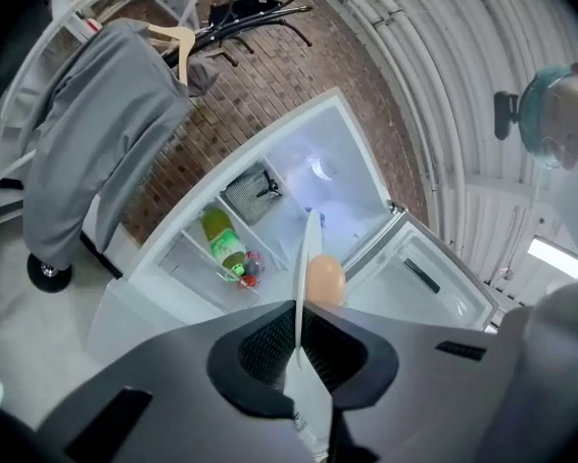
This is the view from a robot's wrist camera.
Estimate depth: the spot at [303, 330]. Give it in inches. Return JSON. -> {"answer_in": 4}
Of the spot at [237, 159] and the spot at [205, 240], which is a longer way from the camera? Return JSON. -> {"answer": "spot at [205, 240]"}
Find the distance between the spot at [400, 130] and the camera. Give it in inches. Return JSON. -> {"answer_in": 41}
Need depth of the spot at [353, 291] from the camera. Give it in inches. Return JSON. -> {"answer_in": 17}
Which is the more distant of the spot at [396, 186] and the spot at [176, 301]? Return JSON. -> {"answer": "spot at [396, 186]"}
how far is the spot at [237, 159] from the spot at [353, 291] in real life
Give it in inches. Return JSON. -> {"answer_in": 19}
